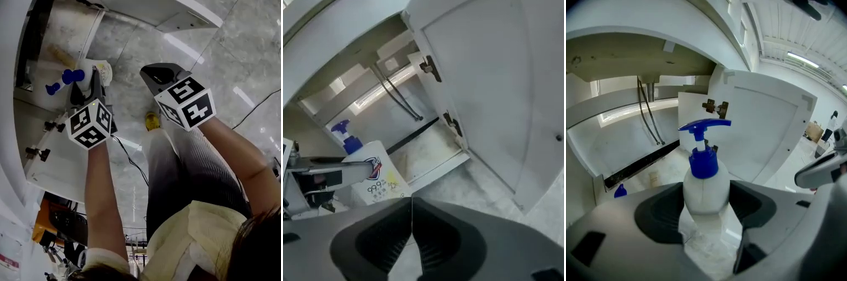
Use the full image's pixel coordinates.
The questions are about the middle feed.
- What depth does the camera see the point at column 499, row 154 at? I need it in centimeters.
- approximately 23 centimeters
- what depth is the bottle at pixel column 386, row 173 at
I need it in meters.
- approximately 0.22 meters
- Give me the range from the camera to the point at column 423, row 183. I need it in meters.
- approximately 0.50 meters
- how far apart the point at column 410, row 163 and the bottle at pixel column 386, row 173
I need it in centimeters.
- approximately 32 centimeters
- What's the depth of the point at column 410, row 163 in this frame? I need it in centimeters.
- approximately 54 centimeters
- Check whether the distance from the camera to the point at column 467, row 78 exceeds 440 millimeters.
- no
